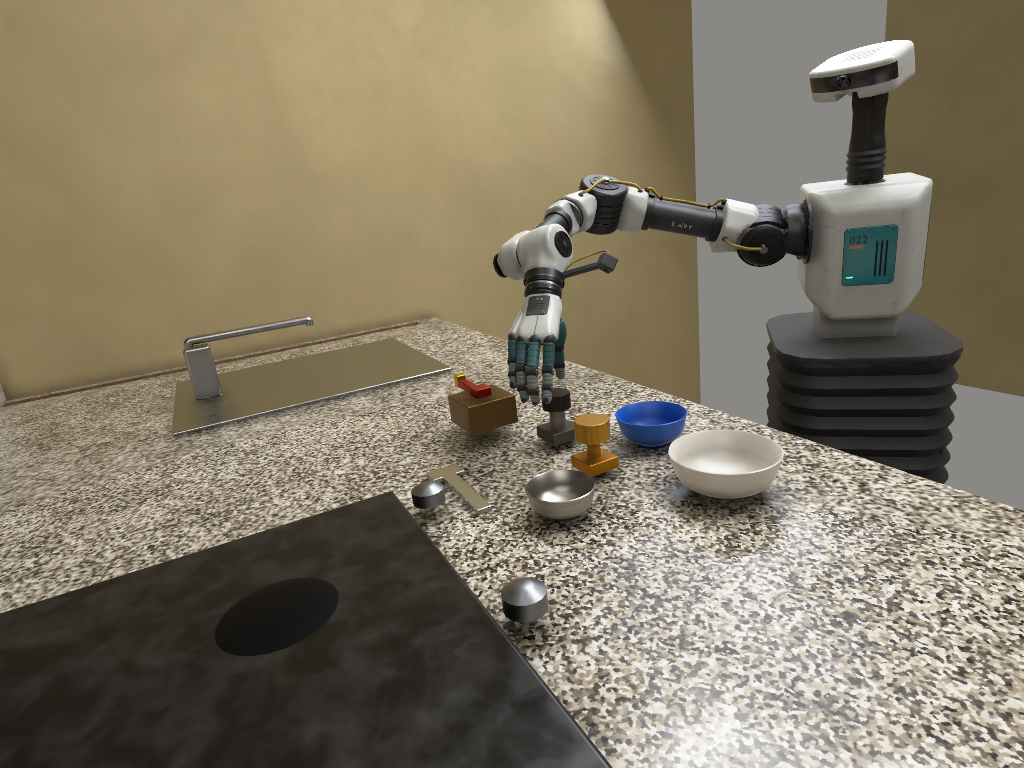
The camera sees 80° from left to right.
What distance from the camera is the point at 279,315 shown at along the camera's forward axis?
205.1 cm

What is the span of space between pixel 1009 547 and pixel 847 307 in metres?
0.66

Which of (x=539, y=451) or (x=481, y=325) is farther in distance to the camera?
(x=481, y=325)

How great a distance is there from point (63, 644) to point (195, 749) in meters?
0.25

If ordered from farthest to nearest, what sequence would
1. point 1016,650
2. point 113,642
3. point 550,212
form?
point 550,212
point 113,642
point 1016,650

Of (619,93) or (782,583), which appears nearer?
(782,583)

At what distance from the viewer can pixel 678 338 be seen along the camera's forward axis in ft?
9.49

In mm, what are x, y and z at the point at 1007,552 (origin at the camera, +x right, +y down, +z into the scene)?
(496, 169, 608)

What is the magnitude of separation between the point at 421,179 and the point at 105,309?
1.09 m

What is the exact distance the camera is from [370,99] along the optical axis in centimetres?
204.0

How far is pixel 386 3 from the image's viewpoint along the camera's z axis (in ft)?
6.56

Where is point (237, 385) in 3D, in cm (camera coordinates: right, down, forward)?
(-71.3, 0.4, 157.5)

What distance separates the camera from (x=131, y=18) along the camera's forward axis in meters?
1.71

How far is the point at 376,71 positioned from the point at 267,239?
0.67m

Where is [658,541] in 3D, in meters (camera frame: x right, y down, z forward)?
(0.168, 0.181, 0.696)

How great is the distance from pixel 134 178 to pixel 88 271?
305 mm

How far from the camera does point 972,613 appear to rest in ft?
1.75

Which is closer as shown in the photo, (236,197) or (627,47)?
(236,197)

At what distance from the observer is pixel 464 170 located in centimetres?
224.0

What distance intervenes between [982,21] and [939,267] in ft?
3.97

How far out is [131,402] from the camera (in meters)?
1.58

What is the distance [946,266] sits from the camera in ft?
11.10

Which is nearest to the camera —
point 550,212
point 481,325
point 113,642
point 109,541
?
point 113,642
